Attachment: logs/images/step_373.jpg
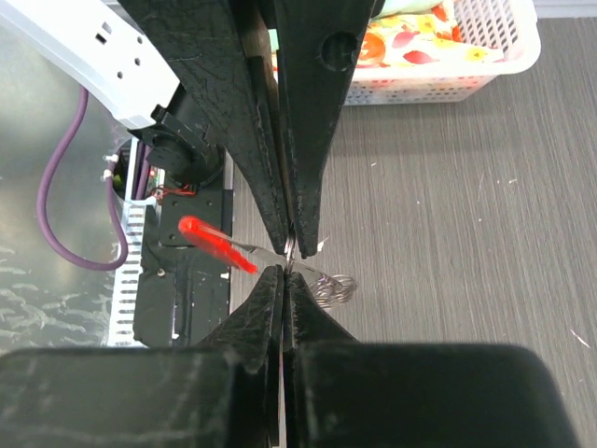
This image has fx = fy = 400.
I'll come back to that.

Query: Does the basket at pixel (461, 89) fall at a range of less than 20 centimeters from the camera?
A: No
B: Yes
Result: A
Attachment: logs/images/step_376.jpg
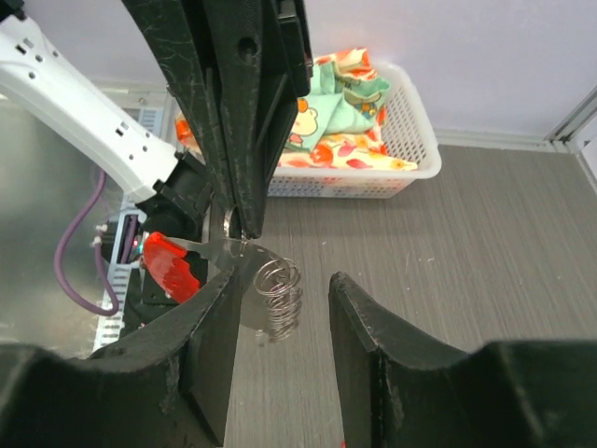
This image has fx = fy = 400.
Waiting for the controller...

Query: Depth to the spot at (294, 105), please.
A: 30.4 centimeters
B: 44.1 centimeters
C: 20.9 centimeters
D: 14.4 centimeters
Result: C
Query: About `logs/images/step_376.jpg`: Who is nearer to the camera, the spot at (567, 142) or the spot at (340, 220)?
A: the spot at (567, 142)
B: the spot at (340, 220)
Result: B
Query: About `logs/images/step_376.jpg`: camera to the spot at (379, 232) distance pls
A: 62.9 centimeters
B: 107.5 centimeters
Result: A
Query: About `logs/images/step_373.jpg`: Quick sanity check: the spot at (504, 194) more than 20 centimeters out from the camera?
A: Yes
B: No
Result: A
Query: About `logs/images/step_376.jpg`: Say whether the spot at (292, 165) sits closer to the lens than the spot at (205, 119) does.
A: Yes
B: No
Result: B
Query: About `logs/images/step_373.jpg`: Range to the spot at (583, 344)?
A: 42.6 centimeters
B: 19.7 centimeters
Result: A
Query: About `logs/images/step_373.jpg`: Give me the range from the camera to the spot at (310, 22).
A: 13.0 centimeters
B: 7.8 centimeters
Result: B
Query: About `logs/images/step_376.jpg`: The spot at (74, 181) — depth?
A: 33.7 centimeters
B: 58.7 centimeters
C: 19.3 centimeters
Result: B
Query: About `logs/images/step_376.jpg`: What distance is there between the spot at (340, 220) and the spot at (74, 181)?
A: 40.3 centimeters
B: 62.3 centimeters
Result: A
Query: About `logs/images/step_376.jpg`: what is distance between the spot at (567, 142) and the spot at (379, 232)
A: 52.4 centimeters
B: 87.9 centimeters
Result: A
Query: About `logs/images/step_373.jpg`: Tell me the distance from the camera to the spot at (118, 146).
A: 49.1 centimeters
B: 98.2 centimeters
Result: A
